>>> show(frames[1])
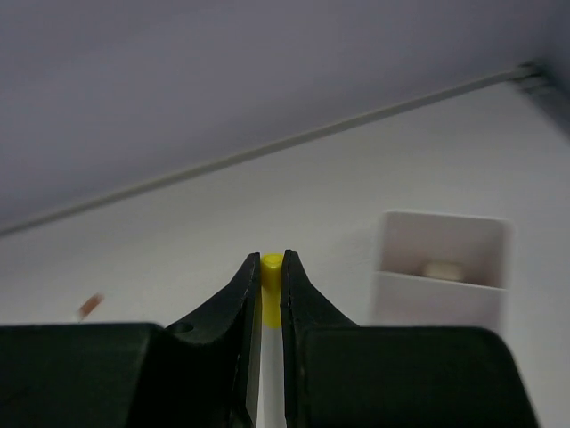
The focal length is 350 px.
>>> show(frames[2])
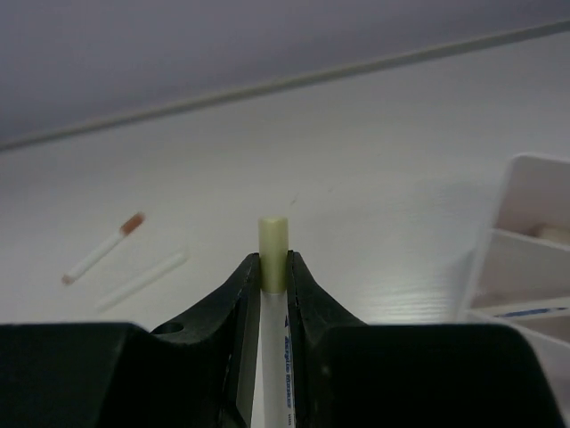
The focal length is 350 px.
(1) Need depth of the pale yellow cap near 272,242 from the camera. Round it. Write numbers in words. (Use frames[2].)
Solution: Six inches
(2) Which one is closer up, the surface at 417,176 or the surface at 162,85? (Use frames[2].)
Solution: The surface at 417,176
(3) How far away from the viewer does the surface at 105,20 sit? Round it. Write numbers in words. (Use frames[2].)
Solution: Nineteen inches
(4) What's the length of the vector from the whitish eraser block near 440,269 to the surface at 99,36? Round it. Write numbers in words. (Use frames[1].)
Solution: Twenty inches
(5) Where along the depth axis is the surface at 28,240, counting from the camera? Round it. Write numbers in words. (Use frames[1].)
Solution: Twenty-four inches
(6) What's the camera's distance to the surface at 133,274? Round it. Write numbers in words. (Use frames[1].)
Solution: Twenty inches
